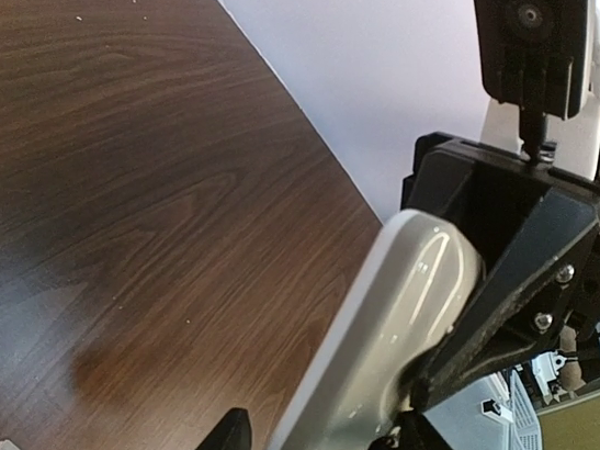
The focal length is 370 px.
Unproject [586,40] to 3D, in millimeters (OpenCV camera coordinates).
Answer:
(75, -50, 69)

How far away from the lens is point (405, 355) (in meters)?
0.079

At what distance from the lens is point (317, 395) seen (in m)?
0.078

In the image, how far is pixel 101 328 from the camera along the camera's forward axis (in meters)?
0.232

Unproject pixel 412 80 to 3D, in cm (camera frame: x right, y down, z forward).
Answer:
(19.2, -25.0, 58.4)

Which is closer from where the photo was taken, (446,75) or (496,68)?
(496,68)

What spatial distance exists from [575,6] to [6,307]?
12.15 inches

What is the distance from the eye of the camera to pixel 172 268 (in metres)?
0.303

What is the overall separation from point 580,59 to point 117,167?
331 mm

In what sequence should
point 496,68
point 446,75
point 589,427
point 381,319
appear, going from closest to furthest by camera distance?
point 381,319, point 496,68, point 446,75, point 589,427

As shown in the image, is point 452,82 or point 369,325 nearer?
point 369,325

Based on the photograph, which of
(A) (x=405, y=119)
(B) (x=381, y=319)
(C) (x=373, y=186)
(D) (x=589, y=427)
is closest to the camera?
(B) (x=381, y=319)

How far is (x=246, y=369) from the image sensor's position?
0.308 meters

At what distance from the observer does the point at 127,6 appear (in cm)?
40.1

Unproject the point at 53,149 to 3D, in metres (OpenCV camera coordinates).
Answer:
(-0.206, -0.063, 0.258)

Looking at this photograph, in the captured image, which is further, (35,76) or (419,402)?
(35,76)

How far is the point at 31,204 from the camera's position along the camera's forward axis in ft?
0.745

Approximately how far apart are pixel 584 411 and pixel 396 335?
3.125 meters

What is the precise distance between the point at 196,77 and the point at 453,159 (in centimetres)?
41.0

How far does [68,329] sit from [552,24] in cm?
29.4

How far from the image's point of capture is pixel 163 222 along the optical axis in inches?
12.44

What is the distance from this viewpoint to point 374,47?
587 millimetres
